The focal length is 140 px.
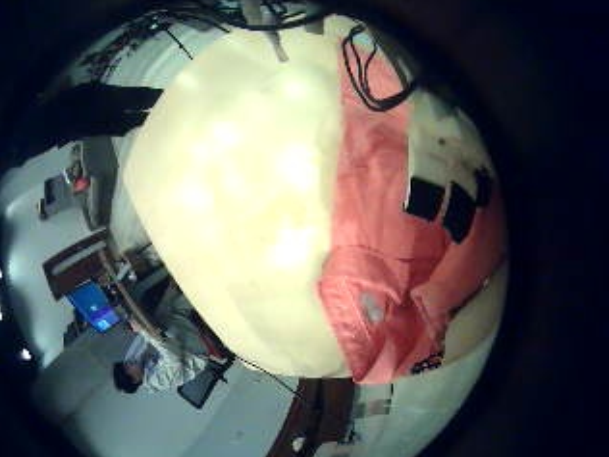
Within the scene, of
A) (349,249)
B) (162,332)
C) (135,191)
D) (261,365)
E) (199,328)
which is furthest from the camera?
(199,328)

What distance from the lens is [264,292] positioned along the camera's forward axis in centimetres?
21.6

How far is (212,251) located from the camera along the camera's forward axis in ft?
0.674

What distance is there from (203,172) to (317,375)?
532 mm

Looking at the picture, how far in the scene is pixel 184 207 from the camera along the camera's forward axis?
7.38 inches

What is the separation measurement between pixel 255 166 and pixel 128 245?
11.080 feet

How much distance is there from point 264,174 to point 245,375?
2.294m

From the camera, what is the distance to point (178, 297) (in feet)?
2.622

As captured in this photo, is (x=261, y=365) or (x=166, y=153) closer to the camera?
(x=166, y=153)

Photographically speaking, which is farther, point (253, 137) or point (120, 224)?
point (120, 224)

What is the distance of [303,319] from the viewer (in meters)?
0.223

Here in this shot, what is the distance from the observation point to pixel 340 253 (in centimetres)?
14.7

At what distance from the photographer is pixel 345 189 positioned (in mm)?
128

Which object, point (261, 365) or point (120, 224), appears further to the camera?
point (120, 224)

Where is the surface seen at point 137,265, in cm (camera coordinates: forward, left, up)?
(114.6, 246.1, -46.1)

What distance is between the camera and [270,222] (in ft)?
0.595

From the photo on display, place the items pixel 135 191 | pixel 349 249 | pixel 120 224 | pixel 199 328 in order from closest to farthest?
pixel 349 249 → pixel 135 191 → pixel 199 328 → pixel 120 224

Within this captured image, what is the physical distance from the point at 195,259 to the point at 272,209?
18.9 centimetres

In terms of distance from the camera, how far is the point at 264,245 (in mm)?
192

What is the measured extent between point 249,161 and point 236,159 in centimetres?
1.9

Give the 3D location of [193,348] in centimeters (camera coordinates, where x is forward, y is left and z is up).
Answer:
(64.0, 79.1, -94.1)

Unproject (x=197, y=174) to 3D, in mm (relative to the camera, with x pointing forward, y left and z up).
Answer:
(170, 148, 89)

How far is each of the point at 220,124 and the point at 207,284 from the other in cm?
28.9
